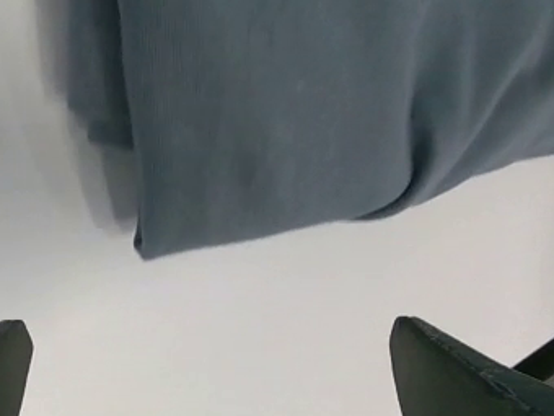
### How much do the fingers need to go left or right to get in line with the grey cloth at (356, 38) in millimeters? Use signs: + is left.
-41

### Where along the depth axis is the grey cloth at (356, 38), counting from the camera in millimeters?
169

